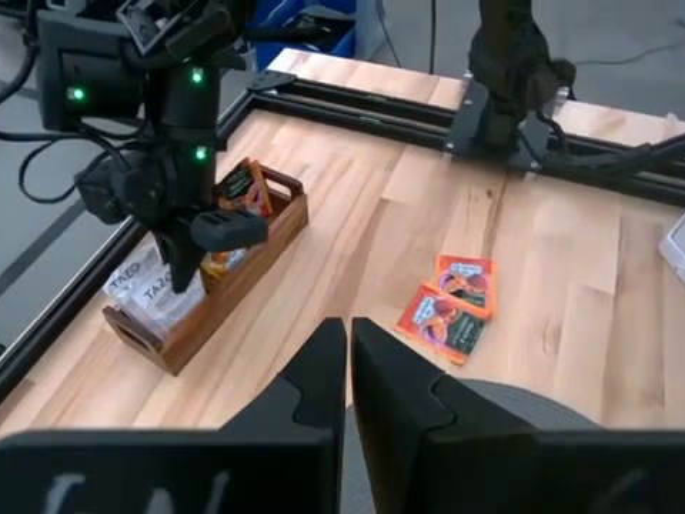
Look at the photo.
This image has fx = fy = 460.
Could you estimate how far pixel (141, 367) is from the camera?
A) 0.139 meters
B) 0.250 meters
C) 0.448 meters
C
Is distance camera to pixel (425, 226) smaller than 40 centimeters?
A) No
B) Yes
A
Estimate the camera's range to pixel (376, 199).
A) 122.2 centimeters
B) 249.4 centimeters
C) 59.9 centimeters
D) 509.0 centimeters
C
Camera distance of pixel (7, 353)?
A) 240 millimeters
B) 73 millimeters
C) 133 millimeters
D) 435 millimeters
D
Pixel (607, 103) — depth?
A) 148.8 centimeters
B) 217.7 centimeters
B
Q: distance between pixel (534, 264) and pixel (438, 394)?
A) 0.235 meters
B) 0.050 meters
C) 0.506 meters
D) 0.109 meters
C
